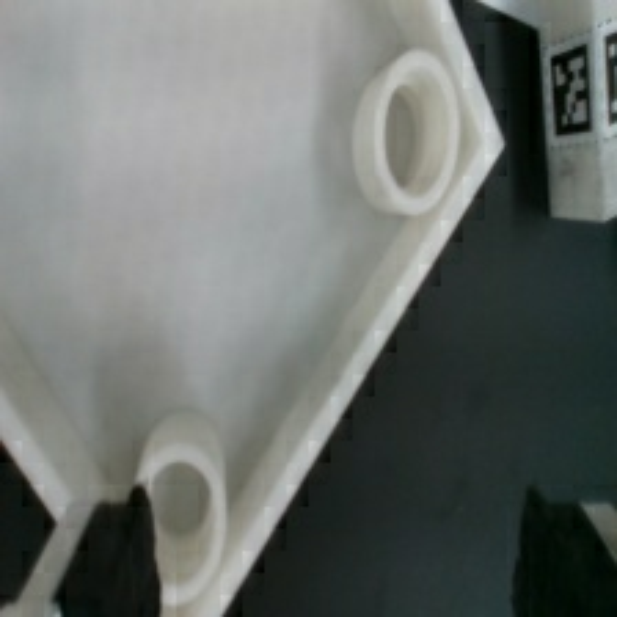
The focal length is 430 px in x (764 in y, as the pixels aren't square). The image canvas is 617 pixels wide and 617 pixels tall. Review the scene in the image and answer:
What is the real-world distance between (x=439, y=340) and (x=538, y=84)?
8.1 centimetres

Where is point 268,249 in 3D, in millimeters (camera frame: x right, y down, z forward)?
(-18, -13, 179)

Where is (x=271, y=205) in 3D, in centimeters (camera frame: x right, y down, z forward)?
(-1.7, -2.3, 17.8)

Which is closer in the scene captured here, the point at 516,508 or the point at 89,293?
the point at 89,293

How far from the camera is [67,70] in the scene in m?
0.16

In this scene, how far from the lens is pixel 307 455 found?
0.16 meters

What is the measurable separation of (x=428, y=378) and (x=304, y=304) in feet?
0.20

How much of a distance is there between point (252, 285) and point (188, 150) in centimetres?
3.9

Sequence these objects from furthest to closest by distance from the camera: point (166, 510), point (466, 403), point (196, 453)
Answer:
point (466, 403) > point (166, 510) > point (196, 453)

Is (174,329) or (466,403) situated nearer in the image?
(174,329)

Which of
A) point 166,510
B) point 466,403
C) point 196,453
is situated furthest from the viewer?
point 466,403

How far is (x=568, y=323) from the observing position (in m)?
0.22

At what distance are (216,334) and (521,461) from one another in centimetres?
15.3

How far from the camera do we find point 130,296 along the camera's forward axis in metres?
0.17

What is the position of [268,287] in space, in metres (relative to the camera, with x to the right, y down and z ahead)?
(-0.018, -0.004, 0.180)

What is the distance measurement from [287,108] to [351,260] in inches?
1.76

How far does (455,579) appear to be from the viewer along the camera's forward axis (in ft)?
0.70

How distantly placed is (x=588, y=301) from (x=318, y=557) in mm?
151

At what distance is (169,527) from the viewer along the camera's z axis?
17.7 cm

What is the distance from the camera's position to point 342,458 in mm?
194

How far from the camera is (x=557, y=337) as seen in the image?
215mm

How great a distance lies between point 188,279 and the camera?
17.3 cm

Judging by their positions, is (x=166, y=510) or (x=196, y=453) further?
(x=166, y=510)
